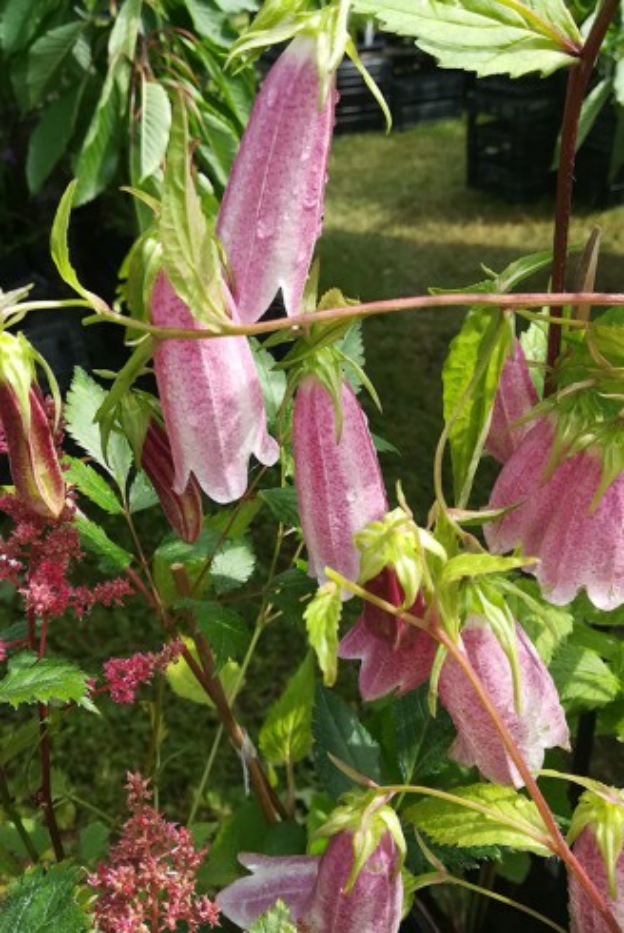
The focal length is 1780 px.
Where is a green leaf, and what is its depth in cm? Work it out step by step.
Position in the image: (480, 397)
Endpoints: (457, 503), (484, 309)
Apparent span = √((484 − 457)² + (503 − 309)²) = 196 px
Actual span ≈ 4.5 cm
Distance = focal length × actual span / apparent span = 1780 × 4.5 / 196 = 40.9 cm
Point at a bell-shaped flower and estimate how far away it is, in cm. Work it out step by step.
Position in the image: (278, 183)
Endpoints: (252, 320), (305, 35)
Apparent span = √((305 − 252)² + (320 − 35)²) = 290 px
Actual span ≈ 6.3 cm
Distance = focal length × actual span / apparent span = 1780 × 6.3 / 290 = 38.7 cm
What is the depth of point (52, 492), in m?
0.423
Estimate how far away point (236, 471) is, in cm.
40.5
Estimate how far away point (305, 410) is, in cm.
40.6
